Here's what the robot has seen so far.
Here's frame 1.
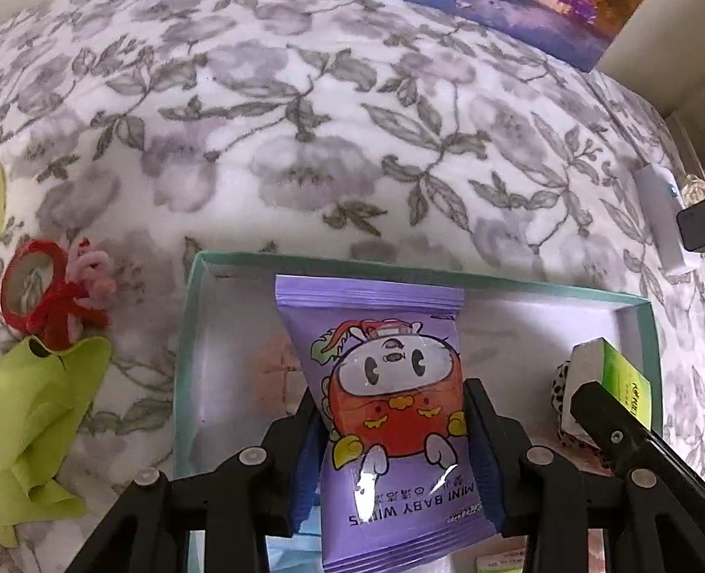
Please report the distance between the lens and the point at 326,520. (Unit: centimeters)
9.0 cm
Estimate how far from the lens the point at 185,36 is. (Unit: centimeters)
23.1 cm
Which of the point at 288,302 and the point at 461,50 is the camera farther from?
the point at 461,50
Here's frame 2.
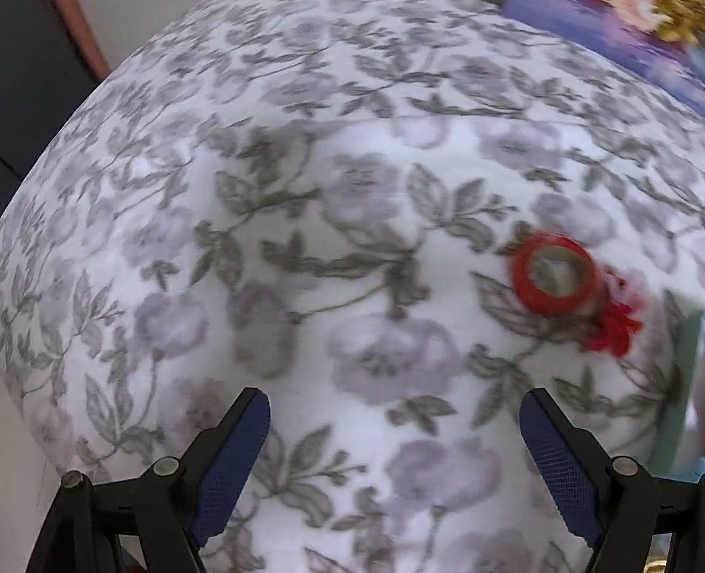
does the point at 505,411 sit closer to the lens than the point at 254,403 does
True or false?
false
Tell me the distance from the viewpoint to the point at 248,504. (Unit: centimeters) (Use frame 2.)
18.6 cm
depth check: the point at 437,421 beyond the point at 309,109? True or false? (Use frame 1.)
false
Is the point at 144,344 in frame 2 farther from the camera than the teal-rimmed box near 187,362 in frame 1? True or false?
true
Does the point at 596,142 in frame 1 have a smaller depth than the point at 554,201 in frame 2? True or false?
false
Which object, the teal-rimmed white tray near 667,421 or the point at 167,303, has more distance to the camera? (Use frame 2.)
the point at 167,303
